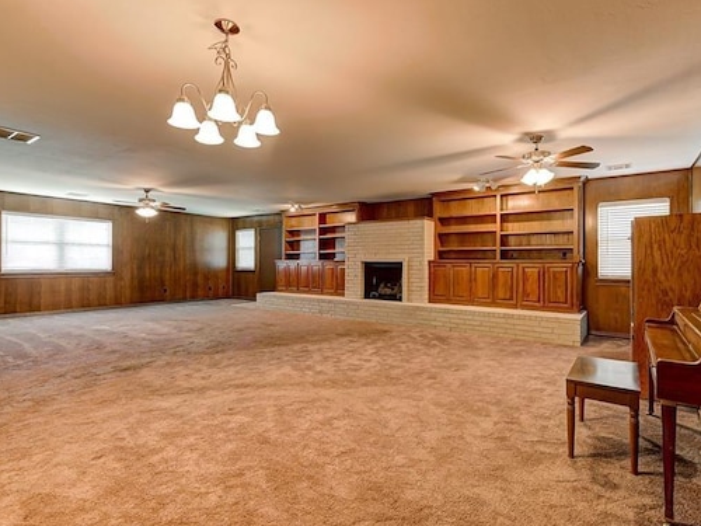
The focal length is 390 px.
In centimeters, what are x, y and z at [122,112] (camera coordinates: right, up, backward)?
(-201, 133, -360)

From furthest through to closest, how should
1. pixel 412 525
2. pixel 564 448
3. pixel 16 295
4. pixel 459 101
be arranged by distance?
pixel 16 295
pixel 459 101
pixel 564 448
pixel 412 525

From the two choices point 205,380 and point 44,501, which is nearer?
point 44,501

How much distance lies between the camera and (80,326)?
23.6ft

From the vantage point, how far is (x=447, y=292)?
714 centimetres

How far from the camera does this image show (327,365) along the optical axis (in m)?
4.34

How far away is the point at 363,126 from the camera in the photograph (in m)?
3.82

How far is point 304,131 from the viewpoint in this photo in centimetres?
400

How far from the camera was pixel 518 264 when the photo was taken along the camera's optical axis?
6242 millimetres

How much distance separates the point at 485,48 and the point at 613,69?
0.99 metres

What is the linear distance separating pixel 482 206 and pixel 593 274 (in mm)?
2235

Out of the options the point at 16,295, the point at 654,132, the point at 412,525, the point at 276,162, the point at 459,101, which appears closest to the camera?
the point at 412,525

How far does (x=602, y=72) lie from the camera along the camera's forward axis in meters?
2.57

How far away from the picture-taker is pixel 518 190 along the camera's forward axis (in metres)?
6.62

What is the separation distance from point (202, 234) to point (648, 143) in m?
10.6

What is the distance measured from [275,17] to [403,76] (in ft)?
3.28

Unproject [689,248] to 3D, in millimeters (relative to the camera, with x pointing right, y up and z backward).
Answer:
(2644, 110, -2821)

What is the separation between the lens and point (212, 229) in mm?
11691

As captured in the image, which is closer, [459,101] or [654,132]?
[459,101]

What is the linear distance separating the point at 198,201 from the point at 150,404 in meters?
6.53

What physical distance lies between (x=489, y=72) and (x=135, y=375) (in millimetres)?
4259

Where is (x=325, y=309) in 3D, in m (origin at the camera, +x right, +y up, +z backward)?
(-0.50, -1.00, -8.44)

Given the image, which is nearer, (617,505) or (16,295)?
(617,505)
